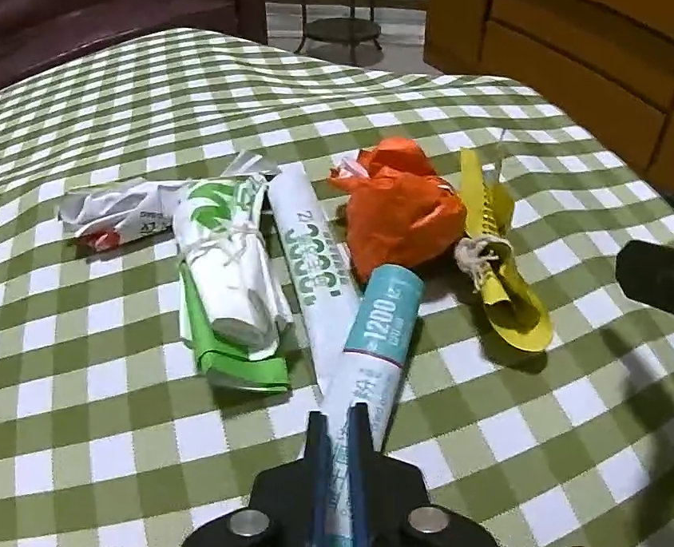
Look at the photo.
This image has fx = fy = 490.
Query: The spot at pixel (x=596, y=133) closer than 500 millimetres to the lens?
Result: no
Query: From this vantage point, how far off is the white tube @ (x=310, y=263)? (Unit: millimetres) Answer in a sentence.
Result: The depth of the white tube @ (x=310, y=263) is 169 millimetres.
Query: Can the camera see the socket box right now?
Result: no
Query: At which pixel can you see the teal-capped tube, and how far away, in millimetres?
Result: (x=370, y=359), 137 millimetres
